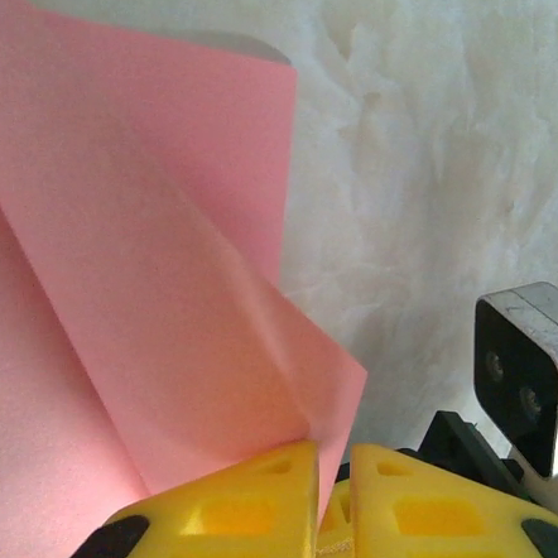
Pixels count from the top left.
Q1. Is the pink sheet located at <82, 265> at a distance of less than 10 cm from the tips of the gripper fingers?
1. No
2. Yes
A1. 2

